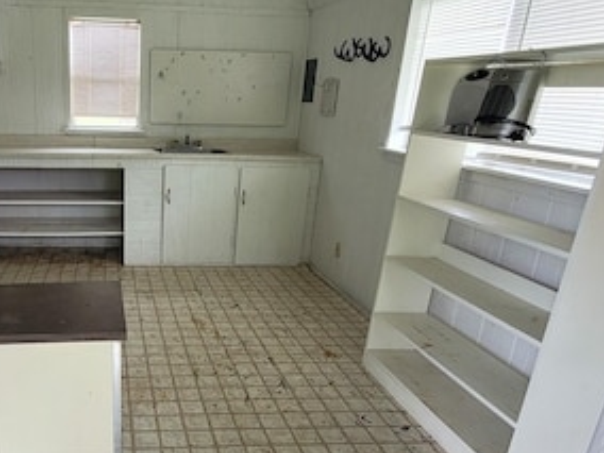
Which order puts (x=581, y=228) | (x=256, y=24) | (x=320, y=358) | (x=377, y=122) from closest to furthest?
1. (x=581, y=228)
2. (x=320, y=358)
3. (x=377, y=122)
4. (x=256, y=24)

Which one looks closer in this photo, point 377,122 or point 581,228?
point 581,228

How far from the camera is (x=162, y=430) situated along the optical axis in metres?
2.25

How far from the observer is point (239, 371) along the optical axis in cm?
289

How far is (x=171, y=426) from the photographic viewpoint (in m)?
2.29

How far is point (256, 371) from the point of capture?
9.58 feet

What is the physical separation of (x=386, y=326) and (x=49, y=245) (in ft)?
10.7

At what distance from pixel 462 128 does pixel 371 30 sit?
171 cm

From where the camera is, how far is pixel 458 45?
3392 mm

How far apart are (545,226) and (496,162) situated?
0.47 meters

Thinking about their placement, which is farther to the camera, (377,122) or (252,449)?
(377,122)

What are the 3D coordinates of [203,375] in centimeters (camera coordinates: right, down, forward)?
(-54, 80, 278)

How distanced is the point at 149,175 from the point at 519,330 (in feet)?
9.78

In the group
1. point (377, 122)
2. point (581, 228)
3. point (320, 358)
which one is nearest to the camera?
point (581, 228)

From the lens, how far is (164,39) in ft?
15.3

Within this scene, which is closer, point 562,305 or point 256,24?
point 562,305

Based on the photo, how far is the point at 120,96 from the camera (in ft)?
15.4

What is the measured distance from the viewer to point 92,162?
4.08m

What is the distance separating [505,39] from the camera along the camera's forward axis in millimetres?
3067

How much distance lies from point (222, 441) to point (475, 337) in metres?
1.42

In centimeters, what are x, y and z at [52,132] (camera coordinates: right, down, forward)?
(-227, -87, 448)

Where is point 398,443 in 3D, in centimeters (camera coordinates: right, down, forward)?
(39, 97, 250)

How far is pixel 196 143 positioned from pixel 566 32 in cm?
297
